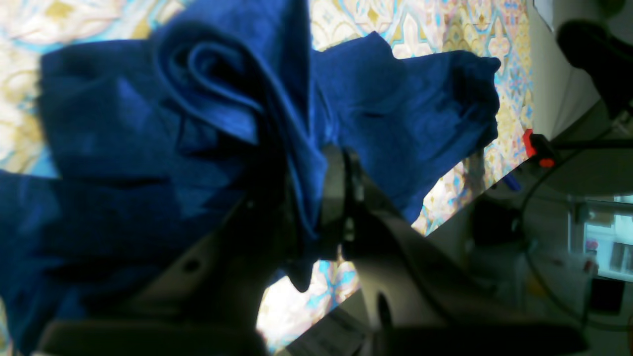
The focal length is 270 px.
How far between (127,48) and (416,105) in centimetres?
26.2

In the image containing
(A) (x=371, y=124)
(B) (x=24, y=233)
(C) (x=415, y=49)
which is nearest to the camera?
(B) (x=24, y=233)

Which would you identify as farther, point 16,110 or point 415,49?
point 415,49

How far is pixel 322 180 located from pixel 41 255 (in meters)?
0.139

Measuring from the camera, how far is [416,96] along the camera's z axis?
29.5cm

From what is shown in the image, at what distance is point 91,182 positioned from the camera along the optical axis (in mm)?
134

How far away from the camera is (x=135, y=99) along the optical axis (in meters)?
0.137

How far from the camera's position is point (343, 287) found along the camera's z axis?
0.868ft

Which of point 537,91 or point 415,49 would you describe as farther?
point 537,91

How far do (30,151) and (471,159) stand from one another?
18.77 inches

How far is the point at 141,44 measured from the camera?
141 mm

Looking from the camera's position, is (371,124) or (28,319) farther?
(371,124)

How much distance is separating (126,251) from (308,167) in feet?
0.382

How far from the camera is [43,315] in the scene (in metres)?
0.124

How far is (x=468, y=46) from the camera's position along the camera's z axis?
391 millimetres

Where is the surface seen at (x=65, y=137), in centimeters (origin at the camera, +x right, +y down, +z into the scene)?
(-12.3, -2.0, 12.7)

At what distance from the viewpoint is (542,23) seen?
0.568 meters

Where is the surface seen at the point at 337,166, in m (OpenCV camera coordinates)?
(0.006, -0.005, 0.101)

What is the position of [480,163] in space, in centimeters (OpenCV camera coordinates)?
(26.1, -2.7, 44.0)

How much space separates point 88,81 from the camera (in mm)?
129

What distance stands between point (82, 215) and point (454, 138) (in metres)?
0.362

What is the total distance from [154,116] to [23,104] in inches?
2.39

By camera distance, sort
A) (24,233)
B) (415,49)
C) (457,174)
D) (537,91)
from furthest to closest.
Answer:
1. (537,91)
2. (457,174)
3. (415,49)
4. (24,233)
